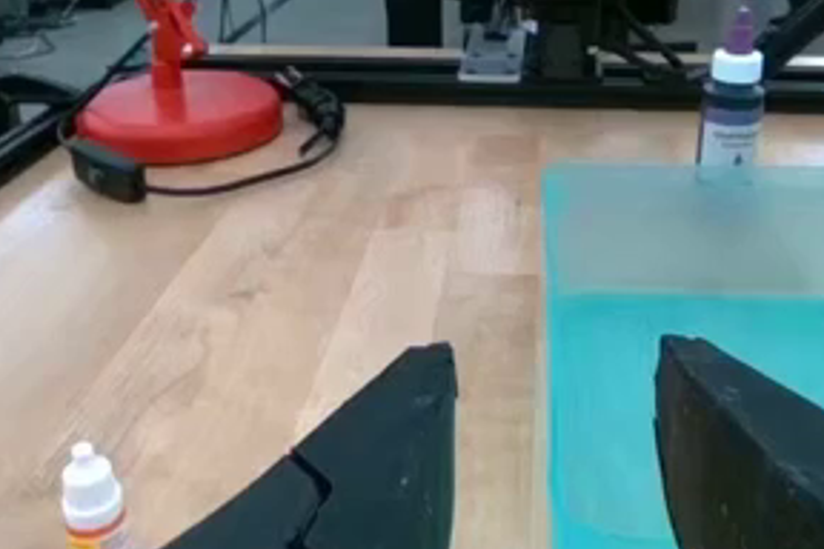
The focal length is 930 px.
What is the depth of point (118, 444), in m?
0.36
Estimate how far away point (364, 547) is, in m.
0.06
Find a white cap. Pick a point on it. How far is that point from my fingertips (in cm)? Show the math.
Where the fingertips would meet: at (548, 363), depth ≈ 11.0 cm
White cap: at (90, 481), depth ≈ 27.9 cm
Forward = object depth - fingertip depth = 27.9 - 11.0 = 16.9 cm
Right of the fingertips ≈ -12.3 cm
Down from the fingertips ≈ 6.6 cm
Distance = √(forward² + right² + down²) = √(16.9² + (-12.3)² + 6.6²) = 21.9 cm
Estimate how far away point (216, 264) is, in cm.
49.6
